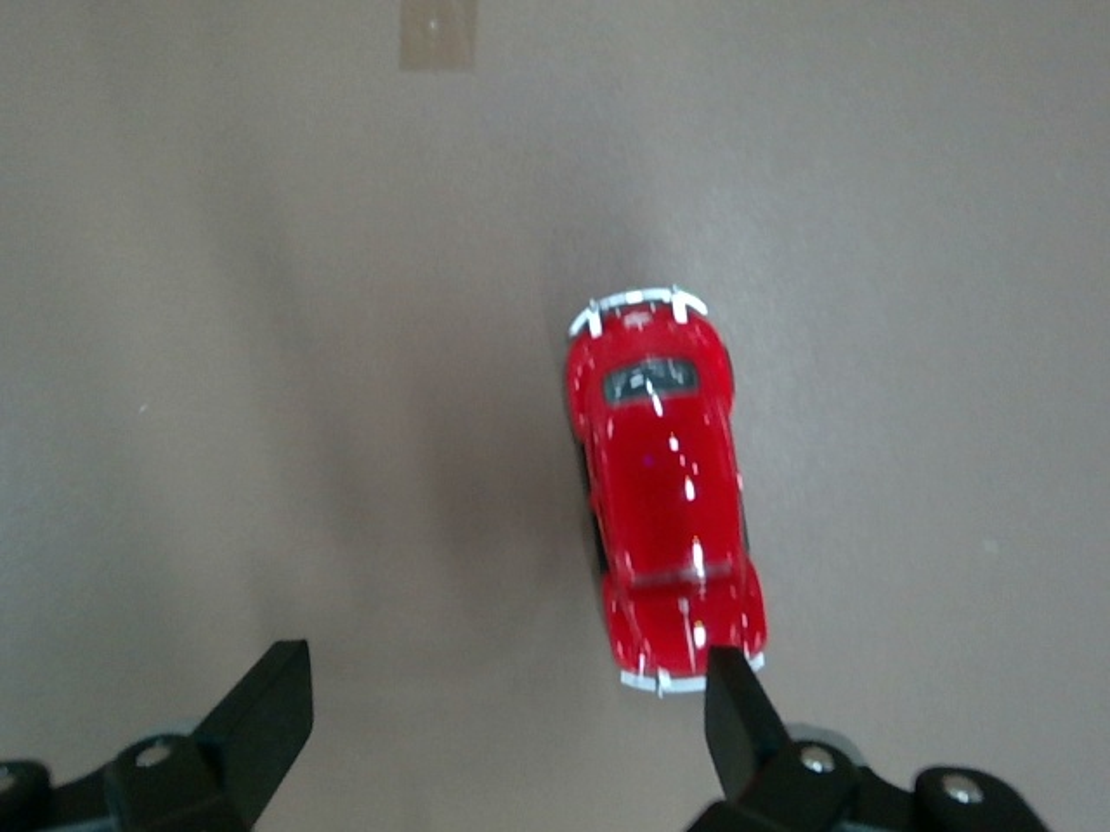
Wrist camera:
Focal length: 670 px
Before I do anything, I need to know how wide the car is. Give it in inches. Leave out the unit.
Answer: 1.6
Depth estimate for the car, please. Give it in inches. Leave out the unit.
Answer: 6.9
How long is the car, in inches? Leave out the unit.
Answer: 4.6
